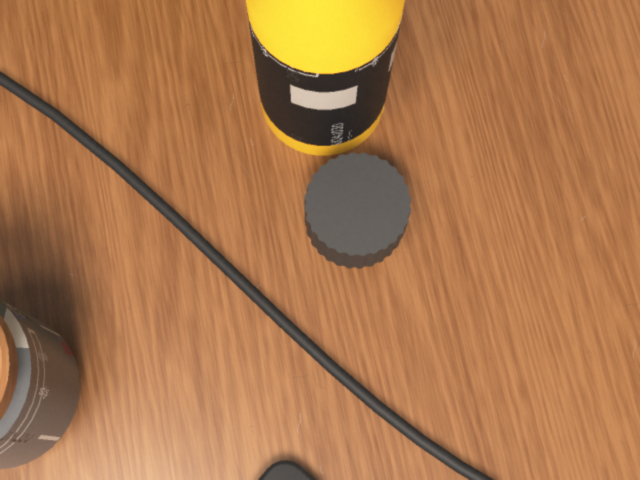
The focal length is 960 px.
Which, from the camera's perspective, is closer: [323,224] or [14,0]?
[323,224]

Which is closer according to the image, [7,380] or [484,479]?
[7,380]

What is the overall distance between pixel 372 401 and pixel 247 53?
187 mm

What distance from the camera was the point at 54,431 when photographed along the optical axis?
0.426 m

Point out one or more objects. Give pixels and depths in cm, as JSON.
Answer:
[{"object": "cap", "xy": [356, 210], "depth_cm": 44.4}]

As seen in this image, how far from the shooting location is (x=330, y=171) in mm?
448

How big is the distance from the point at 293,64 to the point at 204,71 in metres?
0.124

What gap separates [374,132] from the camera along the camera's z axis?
0.484 meters

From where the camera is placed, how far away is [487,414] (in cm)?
45.2

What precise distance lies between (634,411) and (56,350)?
0.876ft

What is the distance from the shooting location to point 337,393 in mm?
454

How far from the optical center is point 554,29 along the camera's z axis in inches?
19.57

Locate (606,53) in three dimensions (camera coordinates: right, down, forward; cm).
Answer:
(14.7, -9.6, 49.4)

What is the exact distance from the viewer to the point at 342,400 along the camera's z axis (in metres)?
0.453

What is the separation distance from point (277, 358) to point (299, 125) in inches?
4.35

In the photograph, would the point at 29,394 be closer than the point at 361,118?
Yes

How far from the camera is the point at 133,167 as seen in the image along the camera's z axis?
1.570ft

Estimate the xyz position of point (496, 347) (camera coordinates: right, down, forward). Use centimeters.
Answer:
(8.4, 5.1, 45.9)
